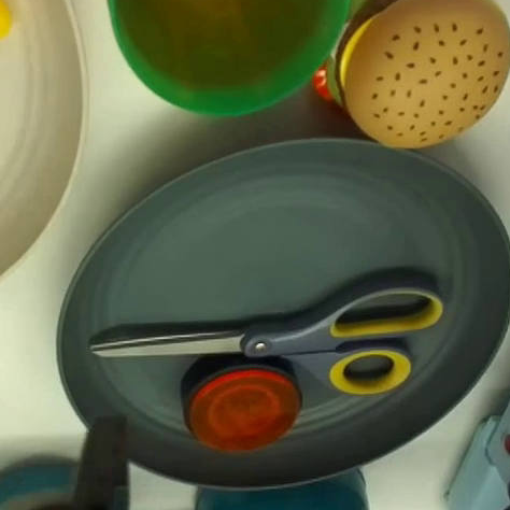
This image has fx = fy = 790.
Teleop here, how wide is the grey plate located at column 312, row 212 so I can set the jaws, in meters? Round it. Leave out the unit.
0.25
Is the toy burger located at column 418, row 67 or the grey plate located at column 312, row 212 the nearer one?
toy burger
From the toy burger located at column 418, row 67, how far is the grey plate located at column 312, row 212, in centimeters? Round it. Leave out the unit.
11
